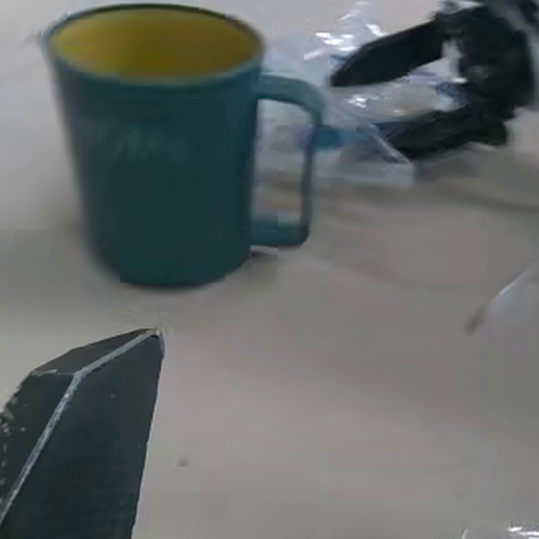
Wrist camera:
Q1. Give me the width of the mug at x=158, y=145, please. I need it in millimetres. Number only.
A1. 102

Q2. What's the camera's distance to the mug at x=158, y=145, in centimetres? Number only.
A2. 23.7

